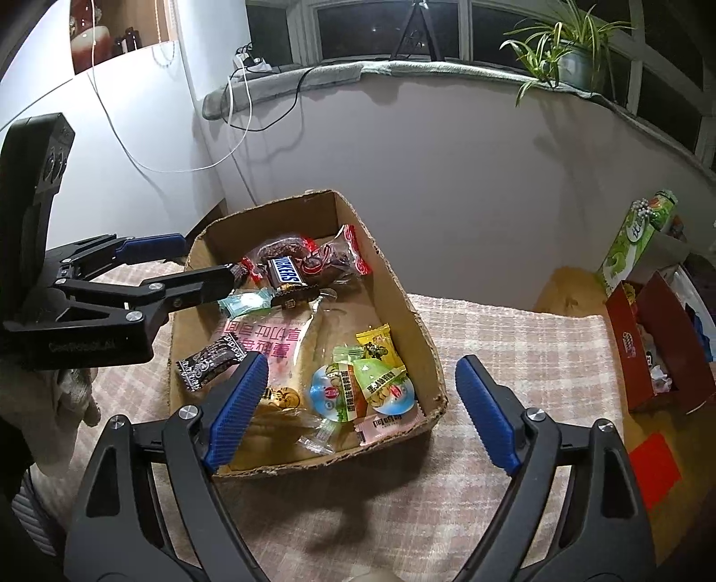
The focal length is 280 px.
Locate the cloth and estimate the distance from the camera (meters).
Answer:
[515,340], 0.209 meters

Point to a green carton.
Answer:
(635,241)

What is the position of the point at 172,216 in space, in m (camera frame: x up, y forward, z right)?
(0.161, 0.552, -0.459)

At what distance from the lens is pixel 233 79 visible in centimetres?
48.3

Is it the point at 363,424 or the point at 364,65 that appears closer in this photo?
the point at 363,424

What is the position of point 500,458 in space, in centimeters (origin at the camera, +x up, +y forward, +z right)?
(-5.5, 6.4, 4.4)

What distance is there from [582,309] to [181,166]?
1.025m

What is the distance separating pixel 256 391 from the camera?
0.100 meters

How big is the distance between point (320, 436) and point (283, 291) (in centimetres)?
10.7

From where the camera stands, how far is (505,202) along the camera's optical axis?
1.689 feet

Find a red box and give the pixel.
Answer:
(639, 355)

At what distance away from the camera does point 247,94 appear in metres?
0.468

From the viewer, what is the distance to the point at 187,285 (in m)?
0.117

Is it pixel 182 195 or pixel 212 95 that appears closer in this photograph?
pixel 212 95

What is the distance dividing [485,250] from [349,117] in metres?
0.432

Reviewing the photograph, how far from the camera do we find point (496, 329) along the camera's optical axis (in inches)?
8.64

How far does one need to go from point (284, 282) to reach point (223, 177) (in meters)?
0.637

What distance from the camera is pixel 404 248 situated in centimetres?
68.0

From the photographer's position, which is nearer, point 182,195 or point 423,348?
point 423,348

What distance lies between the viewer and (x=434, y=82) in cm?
38.8
